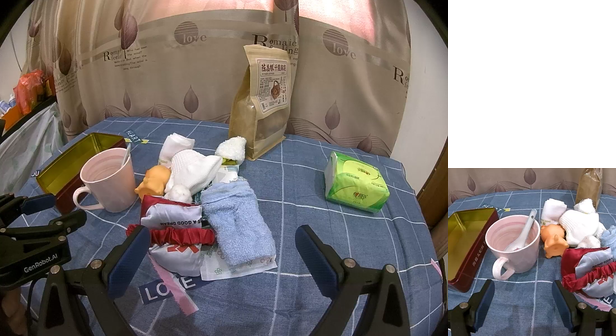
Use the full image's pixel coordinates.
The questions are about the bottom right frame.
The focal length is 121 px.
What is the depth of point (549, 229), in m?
0.246
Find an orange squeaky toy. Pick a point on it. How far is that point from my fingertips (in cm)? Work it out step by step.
Where the fingertips would meet: pixel (522, 280), depth ≈ 13.1 cm
Orange squeaky toy: pixel (554, 240), depth ≈ 22.0 cm
Forward = object depth − fingertip depth = 22.0 − 13.1 = 8.9 cm
Right of the fingertips ≈ 6.0 cm
Down from the fingertips ≈ -5.0 cm
Total distance = √(forward² + right² + down²) = √(8.9² + 6.0² + (-5.0)²) = 11.8 cm
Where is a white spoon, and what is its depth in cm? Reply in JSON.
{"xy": [525, 229], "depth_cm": 22.7}
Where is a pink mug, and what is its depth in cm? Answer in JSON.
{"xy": [521, 259], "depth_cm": 19.6}
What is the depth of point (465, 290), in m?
0.215
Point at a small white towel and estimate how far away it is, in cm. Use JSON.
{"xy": [552, 209], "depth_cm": 26.8}
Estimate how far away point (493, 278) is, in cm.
23.4
